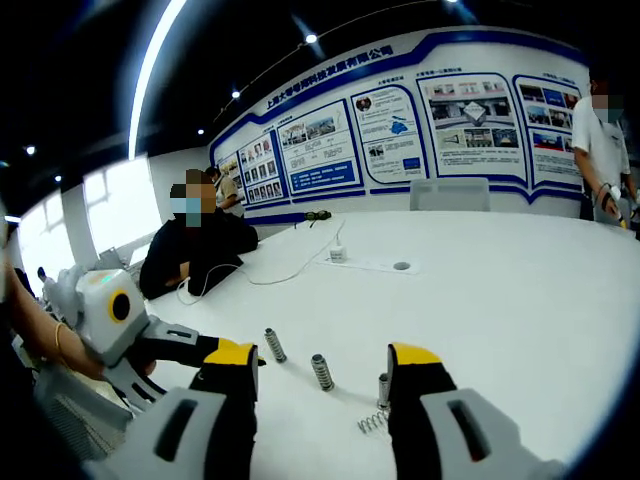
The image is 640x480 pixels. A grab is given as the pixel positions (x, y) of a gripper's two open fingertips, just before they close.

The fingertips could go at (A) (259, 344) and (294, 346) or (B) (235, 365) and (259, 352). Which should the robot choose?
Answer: A

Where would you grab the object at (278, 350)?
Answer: [[259, 345], [293, 347]]

